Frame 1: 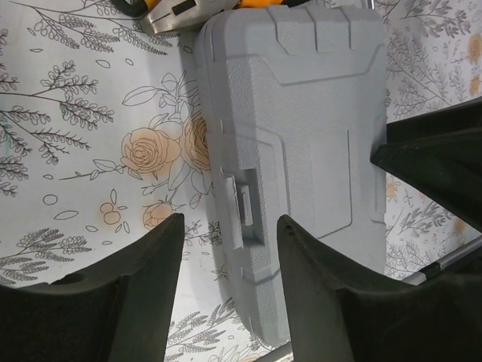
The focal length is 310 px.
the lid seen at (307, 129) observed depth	6.7 inches
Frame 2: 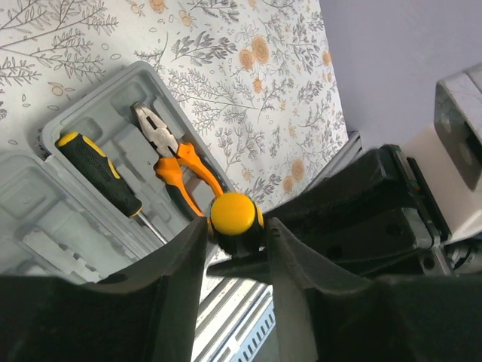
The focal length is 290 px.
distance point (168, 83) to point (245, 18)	6.9 inches
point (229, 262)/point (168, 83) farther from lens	point (168, 83)
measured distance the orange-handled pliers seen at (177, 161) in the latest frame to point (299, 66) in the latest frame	12.7 inches
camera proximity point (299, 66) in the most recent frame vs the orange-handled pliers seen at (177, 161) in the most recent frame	the orange-handled pliers seen at (177, 161) in the most recent frame
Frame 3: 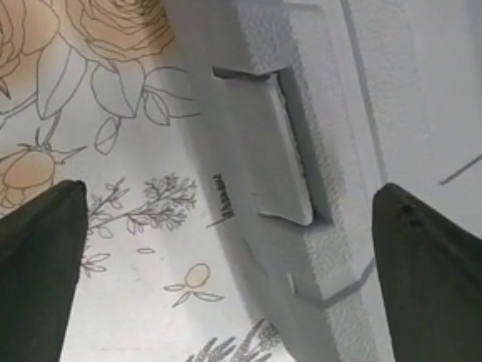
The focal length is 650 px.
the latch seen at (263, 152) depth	6.3 inches
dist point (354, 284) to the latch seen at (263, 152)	1.7 inches
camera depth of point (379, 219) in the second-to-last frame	5.8 inches
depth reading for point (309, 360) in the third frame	7.8 inches
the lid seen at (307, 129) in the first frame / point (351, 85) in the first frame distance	1.6 inches
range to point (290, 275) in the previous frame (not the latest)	3.2 inches
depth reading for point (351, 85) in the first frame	7.2 inches
